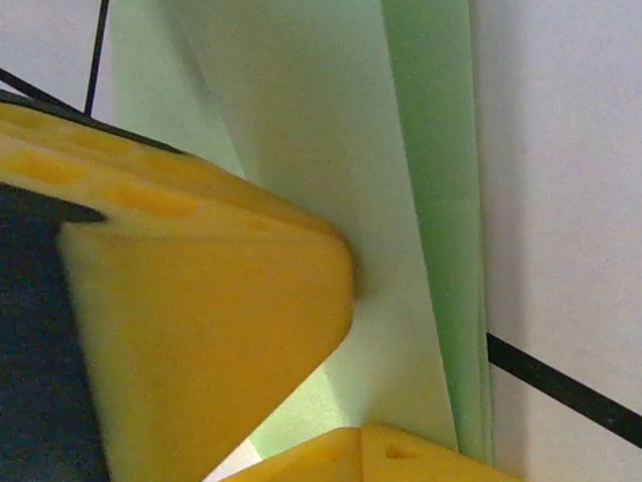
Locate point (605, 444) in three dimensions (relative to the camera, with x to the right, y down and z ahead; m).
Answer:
(0.039, 0.028, 0.070)

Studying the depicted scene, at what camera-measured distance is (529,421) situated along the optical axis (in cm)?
7.6

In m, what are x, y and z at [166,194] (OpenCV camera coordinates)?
(-0.019, -0.006, 0.068)

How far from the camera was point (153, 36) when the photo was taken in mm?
126

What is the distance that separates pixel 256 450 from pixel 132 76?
0.304 ft

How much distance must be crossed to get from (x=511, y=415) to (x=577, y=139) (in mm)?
41

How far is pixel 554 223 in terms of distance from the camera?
73 mm

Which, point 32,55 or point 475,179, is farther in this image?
point 32,55

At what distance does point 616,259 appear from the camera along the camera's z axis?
6.8cm

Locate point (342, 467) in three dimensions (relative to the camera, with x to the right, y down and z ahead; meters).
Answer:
(0.003, 0.032, 0.074)

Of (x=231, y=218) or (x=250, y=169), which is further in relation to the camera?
(x=250, y=169)

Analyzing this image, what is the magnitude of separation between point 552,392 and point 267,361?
0.134ft

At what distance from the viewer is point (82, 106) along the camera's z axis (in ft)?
0.504

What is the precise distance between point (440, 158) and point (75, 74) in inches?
4.68

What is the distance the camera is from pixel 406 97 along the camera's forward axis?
84 mm

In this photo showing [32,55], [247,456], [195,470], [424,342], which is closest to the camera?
[195,470]

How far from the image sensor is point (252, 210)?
75 mm

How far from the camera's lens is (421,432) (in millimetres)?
85

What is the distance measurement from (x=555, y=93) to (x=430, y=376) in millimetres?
45

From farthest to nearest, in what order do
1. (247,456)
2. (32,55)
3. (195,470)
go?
(32,55) > (247,456) > (195,470)

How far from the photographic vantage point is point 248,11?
0.089 metres

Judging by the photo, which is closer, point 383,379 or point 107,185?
point 107,185

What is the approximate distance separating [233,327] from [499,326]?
1.59 inches
